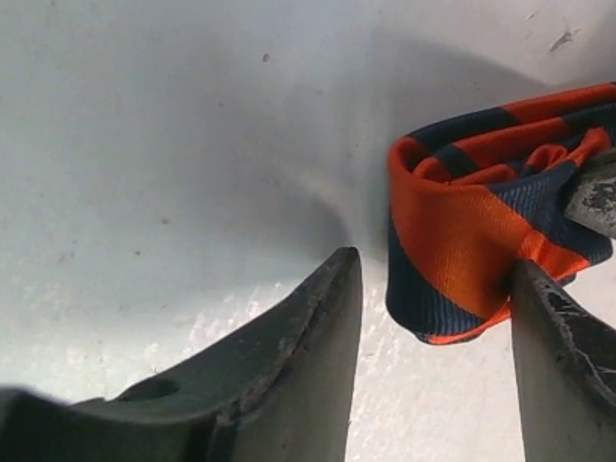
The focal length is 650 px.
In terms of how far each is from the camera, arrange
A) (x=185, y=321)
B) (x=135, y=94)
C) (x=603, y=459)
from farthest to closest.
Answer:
(x=185, y=321) > (x=135, y=94) > (x=603, y=459)

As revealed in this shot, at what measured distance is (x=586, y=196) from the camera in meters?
0.144

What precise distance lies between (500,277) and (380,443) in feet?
0.236

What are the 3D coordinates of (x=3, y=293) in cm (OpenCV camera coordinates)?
(-5.4, 1.1, 13.1)

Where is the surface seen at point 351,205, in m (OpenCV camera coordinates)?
(0.010, -0.006, 0.149)

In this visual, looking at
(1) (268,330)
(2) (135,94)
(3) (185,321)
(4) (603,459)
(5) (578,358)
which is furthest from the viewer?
(3) (185,321)

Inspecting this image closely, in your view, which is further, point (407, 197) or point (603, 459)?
point (407, 197)

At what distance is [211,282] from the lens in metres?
0.145

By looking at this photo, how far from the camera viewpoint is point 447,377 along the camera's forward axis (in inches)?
7.43

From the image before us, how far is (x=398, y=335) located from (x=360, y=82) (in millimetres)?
71

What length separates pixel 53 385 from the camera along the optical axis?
144 mm

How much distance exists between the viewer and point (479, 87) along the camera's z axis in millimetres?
146

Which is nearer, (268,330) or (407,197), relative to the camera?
(268,330)

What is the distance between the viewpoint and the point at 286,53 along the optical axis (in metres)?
0.128

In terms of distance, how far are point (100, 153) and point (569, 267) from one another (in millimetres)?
108

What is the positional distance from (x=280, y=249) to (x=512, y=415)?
112 millimetres

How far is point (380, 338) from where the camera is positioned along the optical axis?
0.563 ft

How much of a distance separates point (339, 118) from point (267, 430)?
0.082 metres

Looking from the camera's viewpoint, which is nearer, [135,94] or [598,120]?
[135,94]

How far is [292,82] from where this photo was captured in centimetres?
13.1

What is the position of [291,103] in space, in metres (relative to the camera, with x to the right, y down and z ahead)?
(-0.003, -0.026, 0.133)

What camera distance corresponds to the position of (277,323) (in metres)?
0.105

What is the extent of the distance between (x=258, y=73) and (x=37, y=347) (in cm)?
6.8
